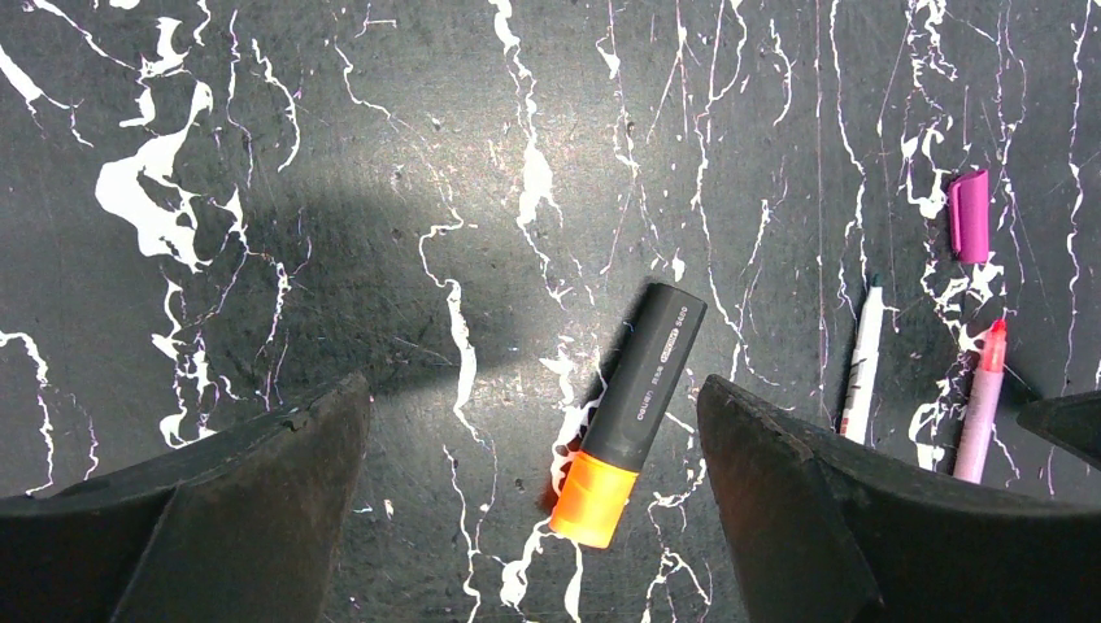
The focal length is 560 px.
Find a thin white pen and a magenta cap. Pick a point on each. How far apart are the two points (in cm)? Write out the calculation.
Thin white pen: at (865, 356), depth ≈ 25.4 cm
Magenta cap: at (969, 191), depth ≈ 25.1 cm
Offset across the image ≈ 8.8 cm
Depth offset = 25.4 − 25.1 = 0.3 cm
Distance = √(offset across the image² + depth offset²) = √(8.8² + 0.3²) = 8.8 cm
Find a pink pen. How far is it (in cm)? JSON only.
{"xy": [988, 375], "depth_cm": 27.8}
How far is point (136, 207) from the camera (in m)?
0.174
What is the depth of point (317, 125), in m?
0.184
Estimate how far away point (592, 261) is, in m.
0.218
